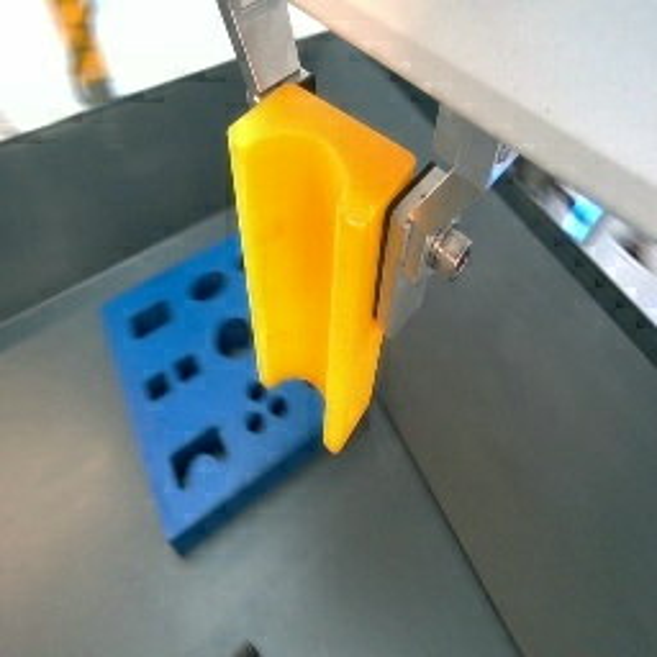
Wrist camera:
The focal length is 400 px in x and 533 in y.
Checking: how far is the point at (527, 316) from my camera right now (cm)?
37.4 cm
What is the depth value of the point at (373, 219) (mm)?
102 mm
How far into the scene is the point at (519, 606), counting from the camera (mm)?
365 mm
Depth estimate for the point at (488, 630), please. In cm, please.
37.7 cm
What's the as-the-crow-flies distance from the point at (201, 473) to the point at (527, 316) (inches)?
12.9 in
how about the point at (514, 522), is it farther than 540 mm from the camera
Nope
